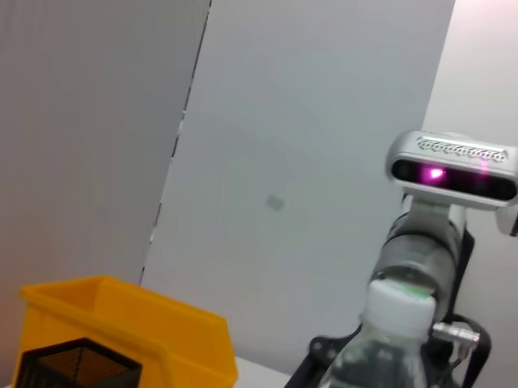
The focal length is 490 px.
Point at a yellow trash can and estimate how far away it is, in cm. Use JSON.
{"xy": [180, 343], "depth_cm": 59.7}
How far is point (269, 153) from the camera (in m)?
0.833
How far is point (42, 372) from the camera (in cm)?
38.6
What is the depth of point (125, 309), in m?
0.626
